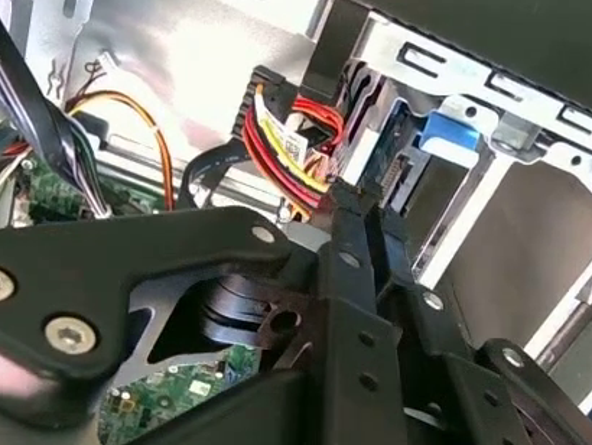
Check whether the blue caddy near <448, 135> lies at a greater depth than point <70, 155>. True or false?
False
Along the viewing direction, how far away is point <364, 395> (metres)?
0.078 metres
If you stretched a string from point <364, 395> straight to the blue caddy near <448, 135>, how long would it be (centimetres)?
10.4 centimetres
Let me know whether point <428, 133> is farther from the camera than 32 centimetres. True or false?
False
